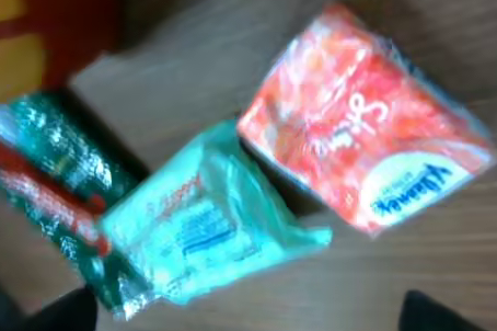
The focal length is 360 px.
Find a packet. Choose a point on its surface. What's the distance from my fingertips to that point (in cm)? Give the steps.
Where the fingertips would meet: pixel (247, 306), depth ≈ 9.5 cm
Packet: pixel (359, 128), depth ≈ 12.0 cm
Forward = object depth - fingertip depth = 12.0 - 9.5 = 2.5 cm
Right of the fingertips ≈ 3.8 cm
Down from the fingertips ≈ -5.1 cm
Distance = sqrt(forward^2 + right^2 + down^2) = sqrt(2.5^2 + 3.8^2 + (-5.1)^2) = 6.8 cm
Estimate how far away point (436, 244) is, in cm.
16.3
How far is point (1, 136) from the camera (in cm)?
22.6
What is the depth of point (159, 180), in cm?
17.7
